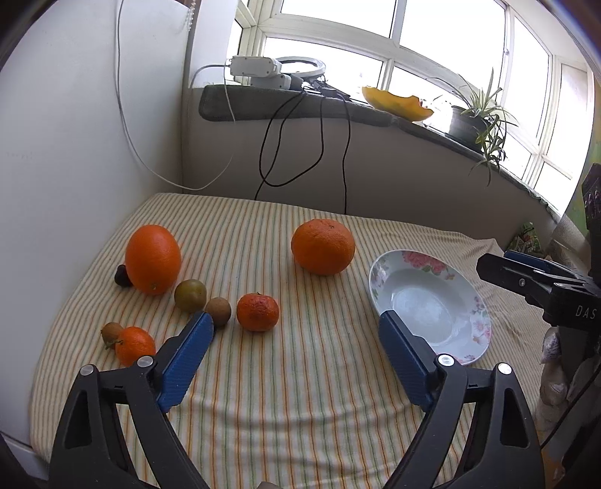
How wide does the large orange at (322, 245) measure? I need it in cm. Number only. 7.3
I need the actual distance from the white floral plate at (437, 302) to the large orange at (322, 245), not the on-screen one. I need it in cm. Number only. 17.4
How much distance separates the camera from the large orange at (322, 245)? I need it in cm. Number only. 24.6
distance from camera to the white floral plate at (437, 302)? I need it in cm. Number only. 25.7
